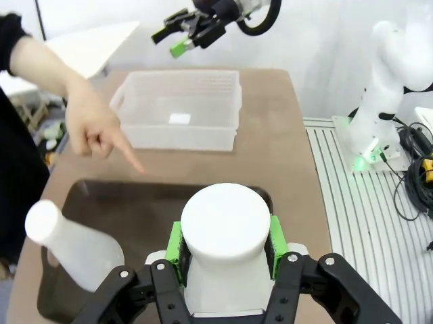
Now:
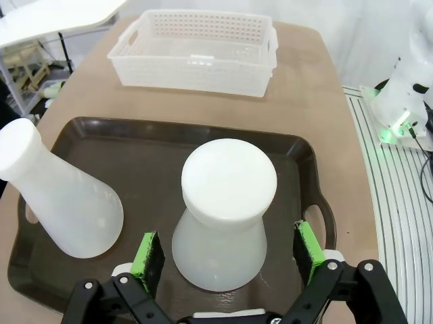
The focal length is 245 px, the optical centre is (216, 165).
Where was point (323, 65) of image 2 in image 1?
[289, 109]
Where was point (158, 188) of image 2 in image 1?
[148, 236]
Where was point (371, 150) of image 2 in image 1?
[343, 179]
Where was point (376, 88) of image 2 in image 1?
[349, 116]
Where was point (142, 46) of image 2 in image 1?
[129, 107]
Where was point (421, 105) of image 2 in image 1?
[391, 130]
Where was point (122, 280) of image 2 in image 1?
on the gripper
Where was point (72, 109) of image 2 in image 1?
[75, 168]
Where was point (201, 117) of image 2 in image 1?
[180, 174]
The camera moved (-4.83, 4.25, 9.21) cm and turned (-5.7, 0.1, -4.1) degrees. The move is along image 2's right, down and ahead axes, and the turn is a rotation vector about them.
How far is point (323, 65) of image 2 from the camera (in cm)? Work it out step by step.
Match in image 1: (289, 109)
Lens distortion: too large to triangulate
Depth by eye ≈ 50.6 cm
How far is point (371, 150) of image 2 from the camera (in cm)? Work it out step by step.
Match in image 1: (343, 179)
Lens distortion: too large to triangulate
Depth by eye ≈ 57.5 cm
